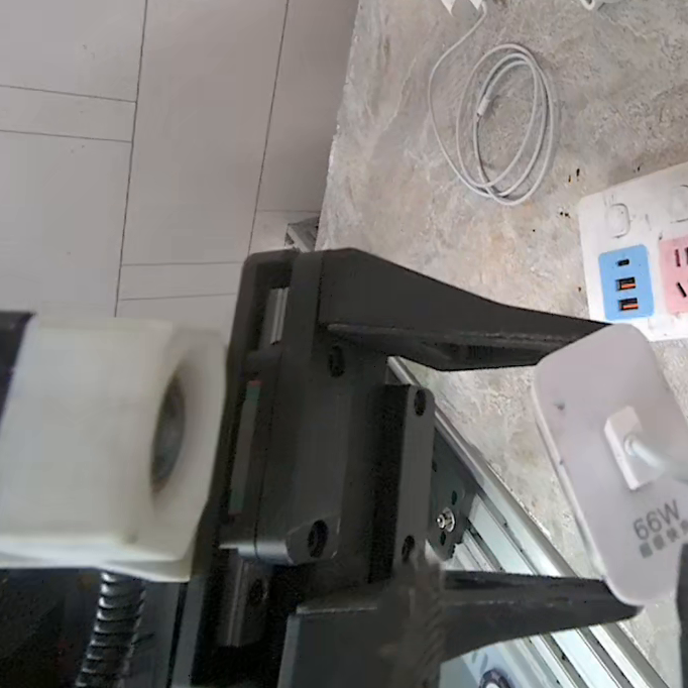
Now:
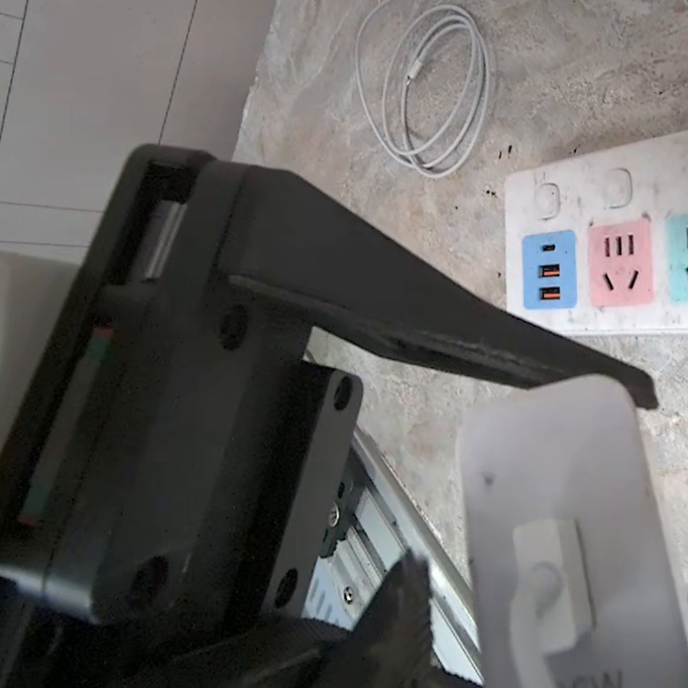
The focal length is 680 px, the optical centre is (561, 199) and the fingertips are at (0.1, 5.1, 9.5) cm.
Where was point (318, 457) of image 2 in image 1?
[410, 450]
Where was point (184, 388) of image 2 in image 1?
[314, 405]
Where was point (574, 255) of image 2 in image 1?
[647, 268]
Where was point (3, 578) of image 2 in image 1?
[228, 549]
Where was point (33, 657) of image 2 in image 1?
[255, 602]
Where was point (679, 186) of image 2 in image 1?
out of view
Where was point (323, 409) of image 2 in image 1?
[407, 416]
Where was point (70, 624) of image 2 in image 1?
[274, 575]
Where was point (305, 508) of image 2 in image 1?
[409, 488]
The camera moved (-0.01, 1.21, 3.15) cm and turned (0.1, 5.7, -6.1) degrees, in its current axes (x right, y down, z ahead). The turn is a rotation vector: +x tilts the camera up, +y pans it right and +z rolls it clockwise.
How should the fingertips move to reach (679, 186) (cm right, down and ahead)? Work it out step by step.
Same point in image 1: out of view, so can't triangulate
Estimated depth ≈ 28.7 cm
Right of the camera = (x - centre x) * depth / focal length = (679 - 561) * 28.7 / 680 = 5.0 cm
Down from the camera = (y - centre y) * depth / focal length = (186 - 199) * 28.7 / 680 = -0.5 cm
Offset = (right, down, depth) - fingertips = (5.0, -0.5, 28.7) - (0.1, 5.1, 9.5) = (4.9, -5.6, 19.2) cm
Between the fingers? no
